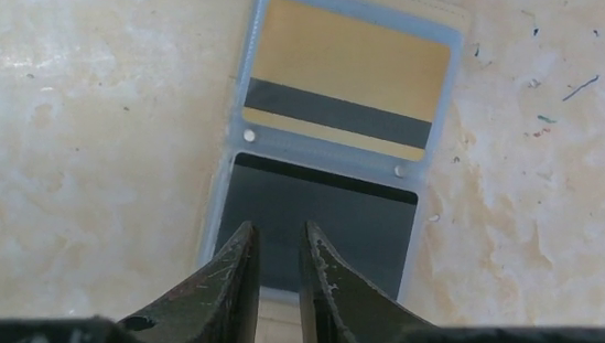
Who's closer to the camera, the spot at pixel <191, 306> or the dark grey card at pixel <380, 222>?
spot at pixel <191, 306>
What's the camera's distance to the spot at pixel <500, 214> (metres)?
0.243
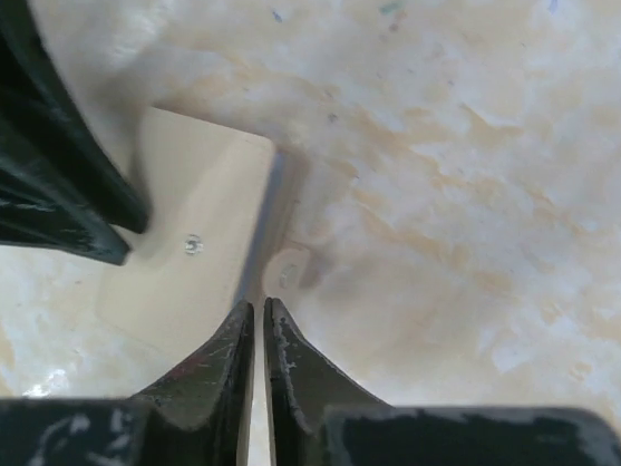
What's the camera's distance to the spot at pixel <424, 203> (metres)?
0.222
